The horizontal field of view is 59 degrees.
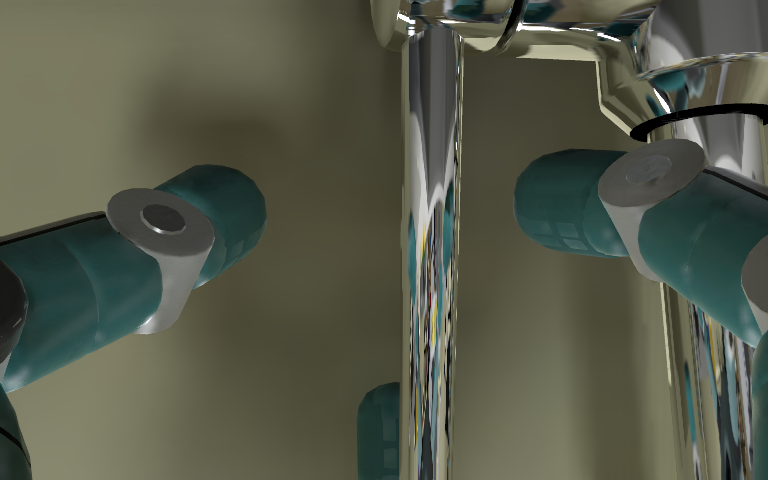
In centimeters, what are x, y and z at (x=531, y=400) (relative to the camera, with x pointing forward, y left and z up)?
(20.5, -4.5, -4.9)

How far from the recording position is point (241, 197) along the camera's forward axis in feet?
0.38

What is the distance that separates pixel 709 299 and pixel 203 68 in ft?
0.52

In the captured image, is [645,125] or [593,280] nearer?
[645,125]

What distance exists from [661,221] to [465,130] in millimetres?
123

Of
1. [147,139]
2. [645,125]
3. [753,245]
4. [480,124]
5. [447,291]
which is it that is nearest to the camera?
[753,245]

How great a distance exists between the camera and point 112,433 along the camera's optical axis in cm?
18.1

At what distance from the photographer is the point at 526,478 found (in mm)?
202

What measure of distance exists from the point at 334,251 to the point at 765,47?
0.390 ft

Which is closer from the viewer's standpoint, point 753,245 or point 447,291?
point 753,245

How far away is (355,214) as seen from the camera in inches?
7.94

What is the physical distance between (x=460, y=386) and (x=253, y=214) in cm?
10.6

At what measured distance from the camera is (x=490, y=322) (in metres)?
0.21

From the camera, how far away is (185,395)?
18.5 cm

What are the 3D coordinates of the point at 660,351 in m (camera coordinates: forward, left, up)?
(0.216, -0.088, -0.036)

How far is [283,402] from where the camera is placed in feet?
0.62

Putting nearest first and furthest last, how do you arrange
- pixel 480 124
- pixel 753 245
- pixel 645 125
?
pixel 753 245
pixel 645 125
pixel 480 124

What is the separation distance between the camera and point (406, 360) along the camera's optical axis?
0.13m

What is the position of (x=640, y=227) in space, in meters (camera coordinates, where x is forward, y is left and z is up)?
(0.098, -0.037, 0.002)

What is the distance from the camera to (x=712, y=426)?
0.433 feet

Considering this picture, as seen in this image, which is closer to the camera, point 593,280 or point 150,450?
point 150,450

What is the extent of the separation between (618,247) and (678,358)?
0.04 metres

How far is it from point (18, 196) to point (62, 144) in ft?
0.06
